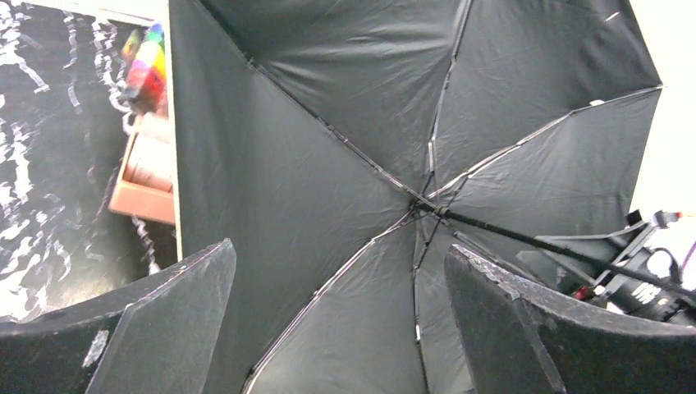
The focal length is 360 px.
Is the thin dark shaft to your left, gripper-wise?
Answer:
no
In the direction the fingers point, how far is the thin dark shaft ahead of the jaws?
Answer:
Close to 9.8 centimetres.
